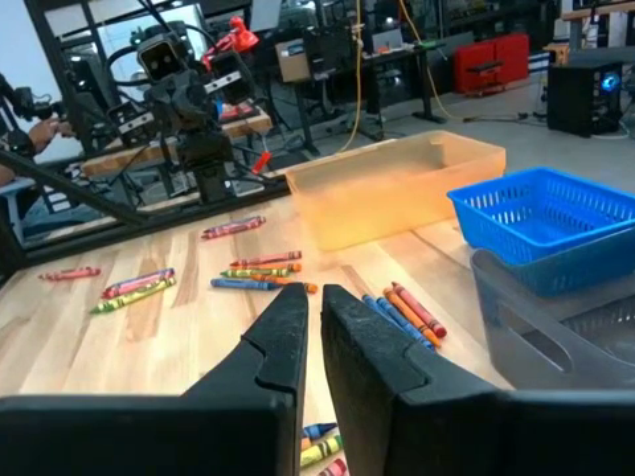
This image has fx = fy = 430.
Measured from the camera, point (386, 442) is 6.6 cm away.
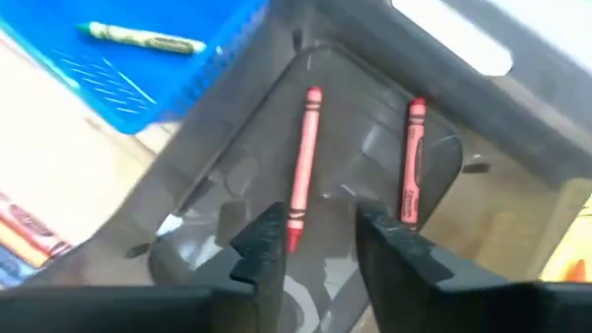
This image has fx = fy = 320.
Measured from the camera, point (167, 54) is 19.1 cm away.
